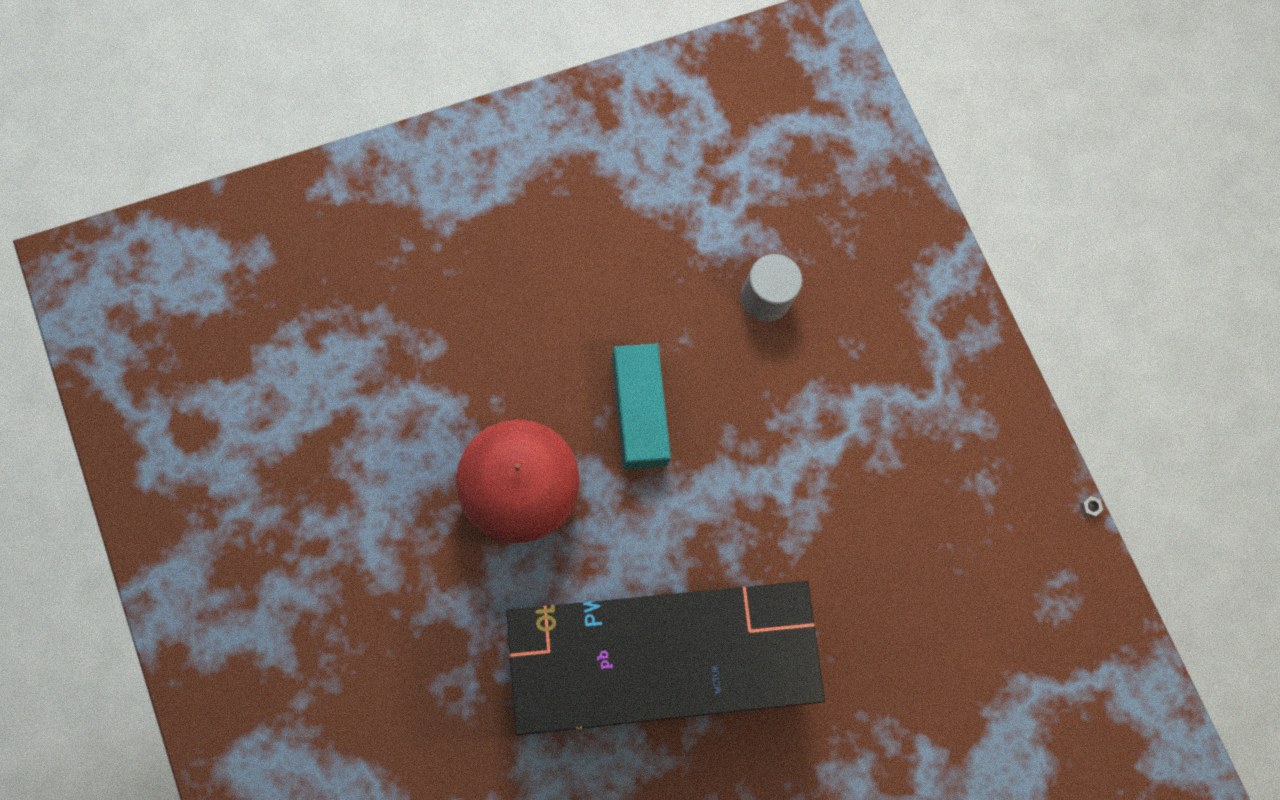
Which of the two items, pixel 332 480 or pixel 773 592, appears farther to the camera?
pixel 332 480

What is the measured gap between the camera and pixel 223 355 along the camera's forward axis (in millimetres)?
854

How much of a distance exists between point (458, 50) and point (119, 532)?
1.086 metres

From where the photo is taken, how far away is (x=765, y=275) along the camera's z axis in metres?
0.863

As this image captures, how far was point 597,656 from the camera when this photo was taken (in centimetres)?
75.4

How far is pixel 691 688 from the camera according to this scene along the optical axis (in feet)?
2.474

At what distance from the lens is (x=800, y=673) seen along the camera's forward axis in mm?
763

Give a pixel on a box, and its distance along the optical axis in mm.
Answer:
[663,657], 757 mm

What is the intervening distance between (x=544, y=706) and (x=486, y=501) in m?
0.132

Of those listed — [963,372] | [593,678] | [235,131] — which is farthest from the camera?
[235,131]

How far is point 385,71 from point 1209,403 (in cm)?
123.4

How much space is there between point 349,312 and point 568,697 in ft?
1.045

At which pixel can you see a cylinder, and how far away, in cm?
[771, 287], 86.1 cm

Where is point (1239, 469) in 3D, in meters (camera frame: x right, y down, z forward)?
(0.819, 0.095, 1.670)

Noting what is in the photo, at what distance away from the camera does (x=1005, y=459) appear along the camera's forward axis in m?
0.886

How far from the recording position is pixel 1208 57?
1839mm

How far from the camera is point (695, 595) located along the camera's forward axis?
2.524ft

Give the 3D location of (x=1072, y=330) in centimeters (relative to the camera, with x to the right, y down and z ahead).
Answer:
(60.2, -9.7, 170.1)

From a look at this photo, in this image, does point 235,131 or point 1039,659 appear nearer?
point 1039,659
